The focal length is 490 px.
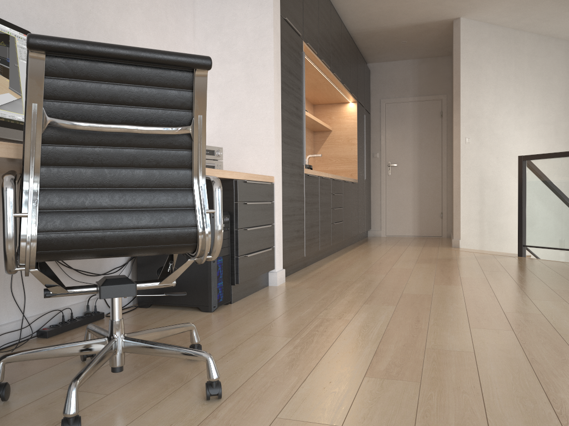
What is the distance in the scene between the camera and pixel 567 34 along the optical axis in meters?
6.37

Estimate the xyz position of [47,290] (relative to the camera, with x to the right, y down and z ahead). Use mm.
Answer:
(-699, 229, 1454)

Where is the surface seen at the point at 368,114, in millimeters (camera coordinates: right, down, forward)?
(1278, -1498, 7483)

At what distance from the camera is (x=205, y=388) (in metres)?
1.45

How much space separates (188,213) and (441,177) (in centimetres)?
649

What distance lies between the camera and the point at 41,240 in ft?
4.26

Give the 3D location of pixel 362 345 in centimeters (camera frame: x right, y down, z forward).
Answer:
(31, 53, 198)

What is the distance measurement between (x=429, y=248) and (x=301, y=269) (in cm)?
225

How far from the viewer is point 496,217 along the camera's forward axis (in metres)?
6.08

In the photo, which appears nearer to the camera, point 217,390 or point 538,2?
point 217,390

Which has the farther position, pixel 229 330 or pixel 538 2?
pixel 538 2

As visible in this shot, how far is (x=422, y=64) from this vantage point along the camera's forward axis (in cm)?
742

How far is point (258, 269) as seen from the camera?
3.07 m

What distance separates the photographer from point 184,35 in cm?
339

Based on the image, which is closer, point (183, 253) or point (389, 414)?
point (389, 414)

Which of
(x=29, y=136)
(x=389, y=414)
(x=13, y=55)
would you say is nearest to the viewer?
(x=29, y=136)

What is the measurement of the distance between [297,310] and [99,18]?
184cm

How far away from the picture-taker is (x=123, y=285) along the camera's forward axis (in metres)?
1.49

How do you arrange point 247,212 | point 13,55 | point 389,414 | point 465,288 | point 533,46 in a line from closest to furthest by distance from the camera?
point 389,414 → point 13,55 → point 247,212 → point 465,288 → point 533,46

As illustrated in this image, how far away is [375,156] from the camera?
7662 millimetres

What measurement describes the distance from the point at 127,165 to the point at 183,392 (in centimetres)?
71

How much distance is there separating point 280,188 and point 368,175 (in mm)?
4182

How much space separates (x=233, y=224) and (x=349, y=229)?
134 inches
